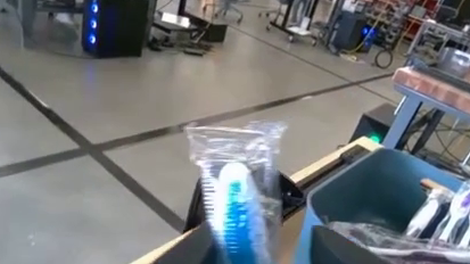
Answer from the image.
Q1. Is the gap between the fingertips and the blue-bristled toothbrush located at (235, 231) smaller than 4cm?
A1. yes

